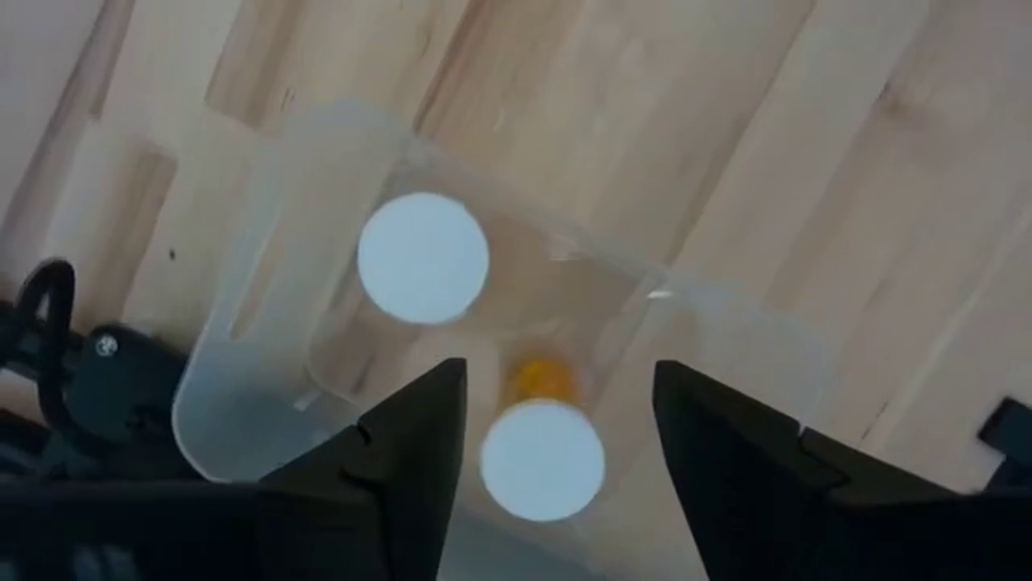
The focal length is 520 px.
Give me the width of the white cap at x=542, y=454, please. roughly 4.2 cm
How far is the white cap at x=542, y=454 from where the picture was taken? roughly 17.8 cm
